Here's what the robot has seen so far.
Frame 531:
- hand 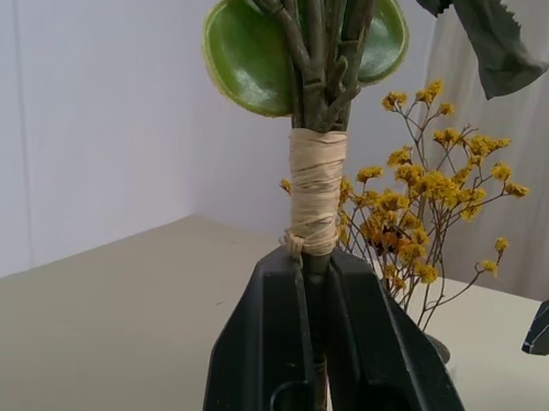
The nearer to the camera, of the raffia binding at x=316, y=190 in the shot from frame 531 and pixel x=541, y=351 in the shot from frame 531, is the raffia binding at x=316, y=190 in the shot from frame 531.
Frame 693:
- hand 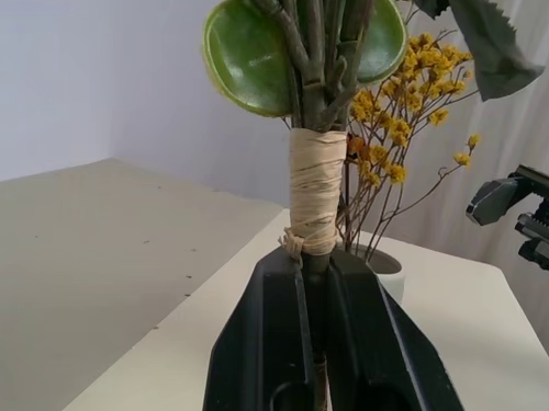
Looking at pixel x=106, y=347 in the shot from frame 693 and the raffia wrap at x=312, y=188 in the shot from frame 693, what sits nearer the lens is the raffia wrap at x=312, y=188 in the shot from frame 693.
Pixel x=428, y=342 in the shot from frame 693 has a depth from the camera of 6.7 cm.
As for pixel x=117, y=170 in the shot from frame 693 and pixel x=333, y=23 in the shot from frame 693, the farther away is pixel x=117, y=170 in the shot from frame 693.
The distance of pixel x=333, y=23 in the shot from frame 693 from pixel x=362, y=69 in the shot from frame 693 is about 1.1 cm.
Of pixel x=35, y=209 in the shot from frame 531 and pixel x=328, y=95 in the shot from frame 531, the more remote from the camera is pixel x=35, y=209 in the shot from frame 531.
